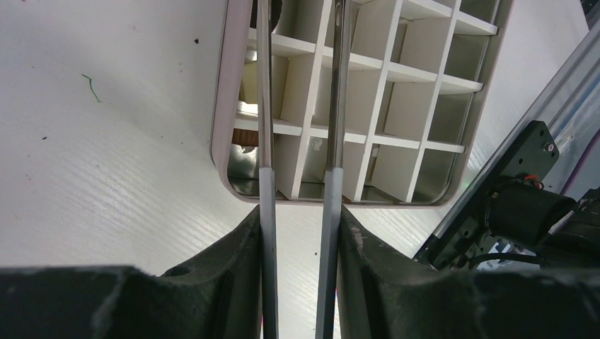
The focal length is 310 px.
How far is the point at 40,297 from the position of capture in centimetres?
3.3

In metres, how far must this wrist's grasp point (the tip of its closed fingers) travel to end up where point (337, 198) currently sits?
0.040

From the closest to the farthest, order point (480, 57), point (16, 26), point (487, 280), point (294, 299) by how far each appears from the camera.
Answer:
point (487, 280)
point (16, 26)
point (480, 57)
point (294, 299)

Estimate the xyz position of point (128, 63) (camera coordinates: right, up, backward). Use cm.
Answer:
(-10.4, 6.3, -17.9)

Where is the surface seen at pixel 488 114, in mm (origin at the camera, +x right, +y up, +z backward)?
(187, 58, -309)

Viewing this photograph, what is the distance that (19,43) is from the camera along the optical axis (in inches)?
6.27

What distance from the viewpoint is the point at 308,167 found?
0.785 feet

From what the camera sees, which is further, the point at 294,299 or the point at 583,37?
the point at 583,37

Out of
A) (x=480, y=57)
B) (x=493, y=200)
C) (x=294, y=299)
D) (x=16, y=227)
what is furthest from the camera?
(x=493, y=200)

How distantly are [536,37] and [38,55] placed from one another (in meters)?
0.411

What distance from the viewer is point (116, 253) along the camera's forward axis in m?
0.205

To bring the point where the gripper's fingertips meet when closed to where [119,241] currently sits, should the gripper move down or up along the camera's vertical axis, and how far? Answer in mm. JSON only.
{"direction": "down", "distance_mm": 29}

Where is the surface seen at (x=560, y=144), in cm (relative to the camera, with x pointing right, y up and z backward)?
(30.7, 3.1, -36.3)

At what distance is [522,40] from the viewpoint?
30.0 centimetres

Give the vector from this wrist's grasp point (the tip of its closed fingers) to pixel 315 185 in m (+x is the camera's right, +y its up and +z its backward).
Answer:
(0.011, 0.007, -0.088)

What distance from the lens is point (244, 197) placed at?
0.171 m

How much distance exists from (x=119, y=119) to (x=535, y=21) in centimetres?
37.9

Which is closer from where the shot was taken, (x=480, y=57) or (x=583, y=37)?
(x=480, y=57)

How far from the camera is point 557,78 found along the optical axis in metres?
0.336

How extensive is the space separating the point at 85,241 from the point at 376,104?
20.6 centimetres

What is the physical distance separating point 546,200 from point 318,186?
0.225m

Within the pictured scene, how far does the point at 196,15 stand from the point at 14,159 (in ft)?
0.435

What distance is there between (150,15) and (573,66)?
426 mm

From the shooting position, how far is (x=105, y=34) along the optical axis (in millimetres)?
172

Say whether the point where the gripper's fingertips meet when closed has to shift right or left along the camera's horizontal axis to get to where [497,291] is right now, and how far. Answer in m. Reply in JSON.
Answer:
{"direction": "right", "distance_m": 0.023}

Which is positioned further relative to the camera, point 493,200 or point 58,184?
point 493,200

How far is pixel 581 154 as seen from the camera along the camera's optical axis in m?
0.386
